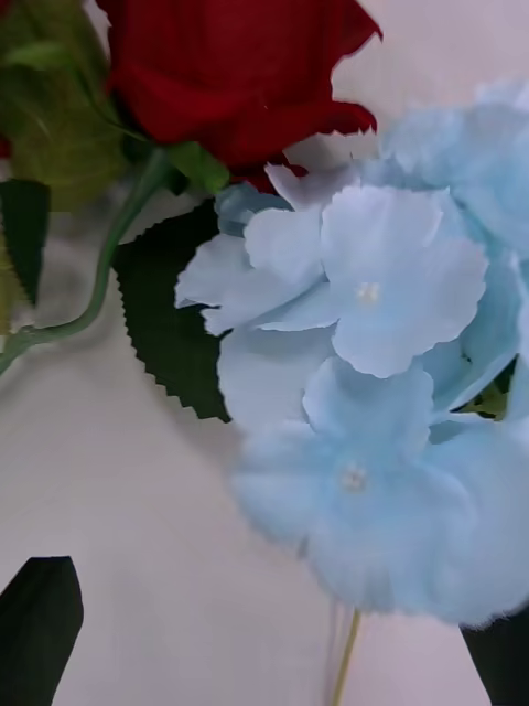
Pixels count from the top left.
Q1. Estimate how far from the lens the surface at (x=86, y=592) is. In centimeters, please. Just the number.
A1. 18.1

Q2. Estimate how far from the lens the surface at (x=28, y=503) is. In centimeters, please. Just the number.
A2. 17.3

Q3. Estimate how far from the lens the surface at (x=200, y=444) is. In centimeters, please. Just the number.
A3. 17.6

Q4. Estimate how far from the lens the surface at (x=18, y=298) is. In centimeters, please. Just the number.
A4. 15.7

Q5. Estimate how far from the lens the surface at (x=276, y=17) is. In centimeters, please. Just the number.
A5. 9.4

